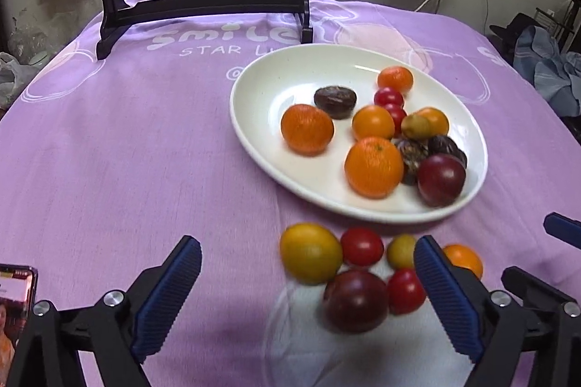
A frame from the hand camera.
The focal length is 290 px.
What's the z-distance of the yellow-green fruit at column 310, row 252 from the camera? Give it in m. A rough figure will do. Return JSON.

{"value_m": 0.16}

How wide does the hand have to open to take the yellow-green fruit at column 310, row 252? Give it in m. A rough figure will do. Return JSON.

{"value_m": 0.04}

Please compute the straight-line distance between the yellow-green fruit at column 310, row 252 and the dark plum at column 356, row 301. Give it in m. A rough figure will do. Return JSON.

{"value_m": 0.04}

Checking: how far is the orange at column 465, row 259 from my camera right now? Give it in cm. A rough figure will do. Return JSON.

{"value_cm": 16}

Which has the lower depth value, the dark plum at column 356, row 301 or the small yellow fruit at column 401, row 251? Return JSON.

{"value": "dark plum"}

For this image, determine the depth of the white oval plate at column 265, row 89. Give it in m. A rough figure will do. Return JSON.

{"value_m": 0.29}

